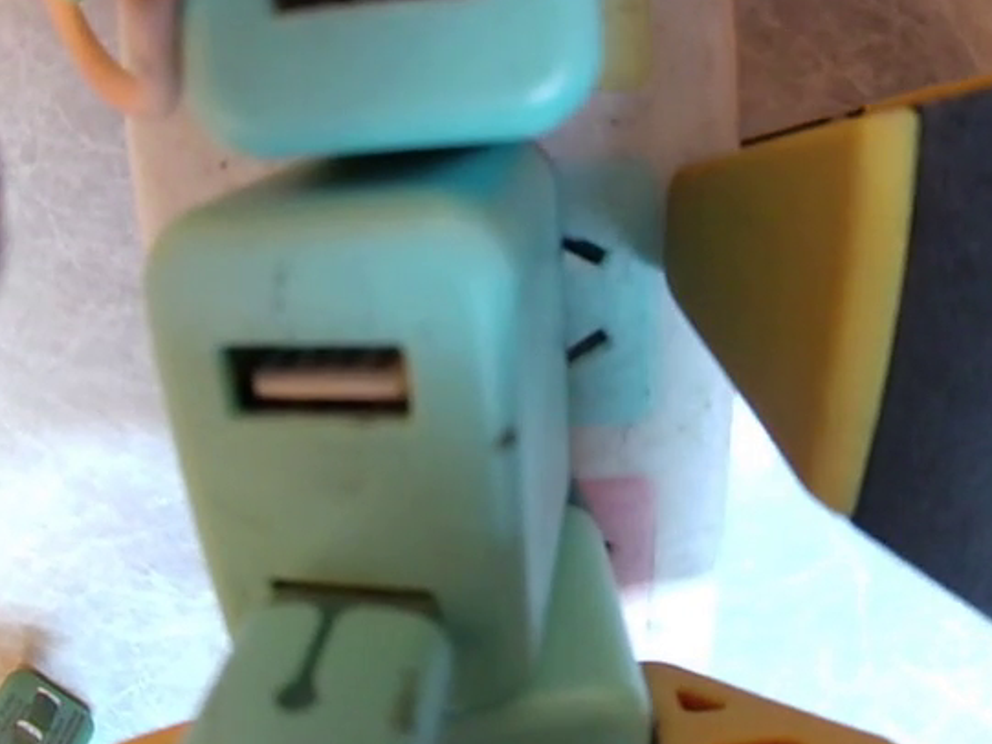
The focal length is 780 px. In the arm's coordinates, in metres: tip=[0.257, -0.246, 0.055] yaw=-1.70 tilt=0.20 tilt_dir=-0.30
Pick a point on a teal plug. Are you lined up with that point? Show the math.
Teal plug: at (308, 700)
Spot straight below the gripper: (498, 494)
Offset right in the picture ≈ -0.016 m
Offset up in the picture ≈ 0.033 m (measured parallel to the ground, though from here the point appears below the landing spot)
Picture right, in the arm's axes = (cos(yaw), sin(yaw)) = (cos(-1.70), sin(-1.70)) = (-0.129, -0.992)
Picture up, in the arm's axes = (-sin(yaw), cos(yaw)) = (0.992, -0.129)
Move = offset right × picture right + offset up × picture up = -0.016 × (-0.129, -0.992) + 0.033 × (0.992, -0.129) = (0.035, 0.012) m
Goal = tip + move = (0.257, -0.246) + (0.035, 0.012) = (0.292, -0.234) m
Length of the move = √(0.035² + 0.012²) = 0.037 m
Lined up (within 0.02 m)? 0.037 ≥ 0.02, so no
